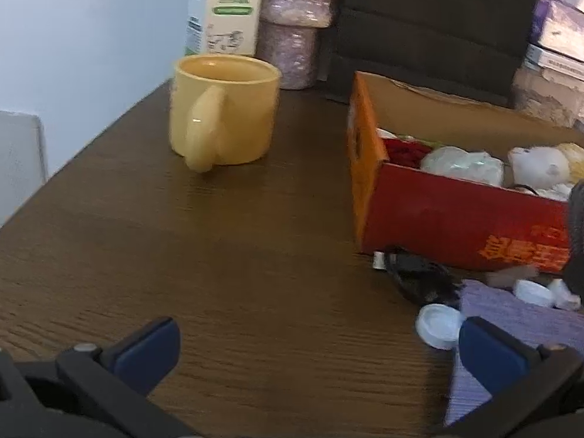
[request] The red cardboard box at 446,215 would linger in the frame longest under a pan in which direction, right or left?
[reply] right
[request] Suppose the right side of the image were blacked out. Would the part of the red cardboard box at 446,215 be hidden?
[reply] yes
